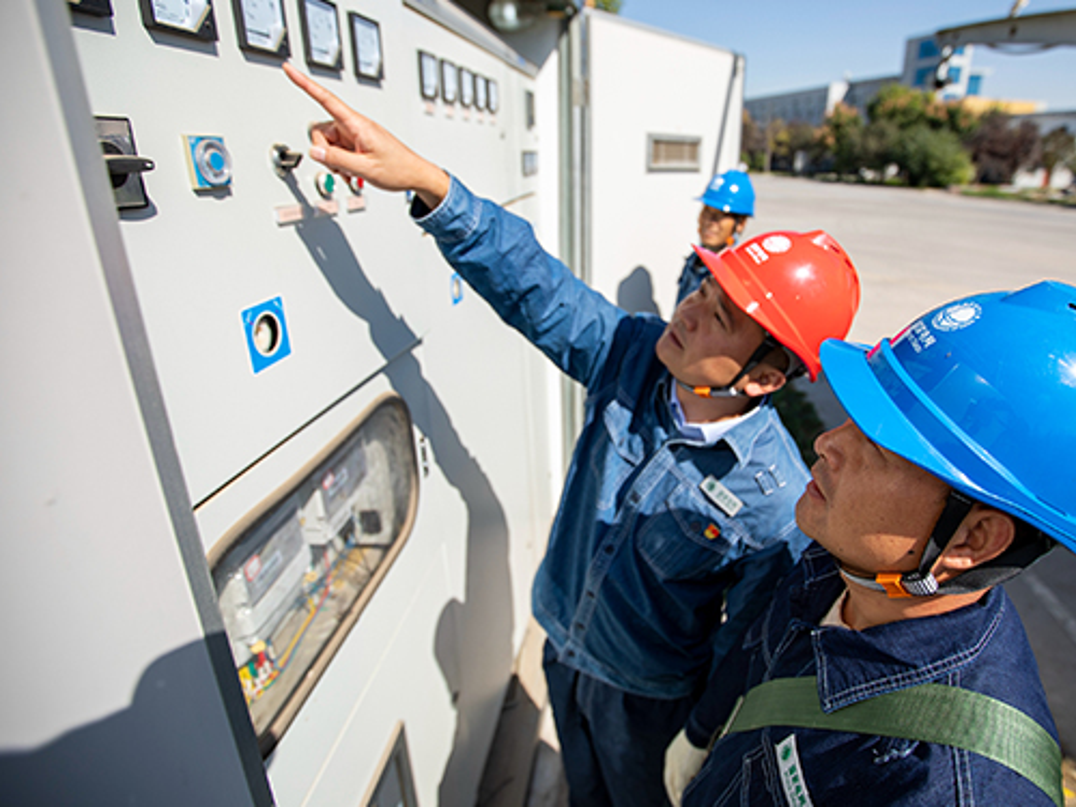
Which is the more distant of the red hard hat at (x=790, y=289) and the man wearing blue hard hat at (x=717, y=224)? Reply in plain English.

Comparing the red hard hat at (x=790, y=289) with the man wearing blue hard hat at (x=717, y=224), the object at greater depth is the man wearing blue hard hat.

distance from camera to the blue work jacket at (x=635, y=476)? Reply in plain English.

The camera is separated from the blue work jacket at (x=635, y=476) by 1.137 m.

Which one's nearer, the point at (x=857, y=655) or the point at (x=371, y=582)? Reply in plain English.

The nearer to the camera, of the point at (x=857, y=655) and the point at (x=371, y=582), is the point at (x=857, y=655).

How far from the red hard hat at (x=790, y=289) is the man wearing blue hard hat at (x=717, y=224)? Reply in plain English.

The distance from the man wearing blue hard hat at (x=717, y=224) to the red hard hat at (x=790, y=289) is 1.517 m.

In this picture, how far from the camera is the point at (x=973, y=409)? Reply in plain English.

The point at (x=973, y=409) sits 0.730 m from the camera.

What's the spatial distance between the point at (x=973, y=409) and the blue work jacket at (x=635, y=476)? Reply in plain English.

Straight-line distance, the point at (x=973, y=409) to the blue work jacket at (x=635, y=476): 0.526 m.

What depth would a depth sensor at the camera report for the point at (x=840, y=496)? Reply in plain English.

The camera sees the point at (x=840, y=496) at a depth of 0.777 m.

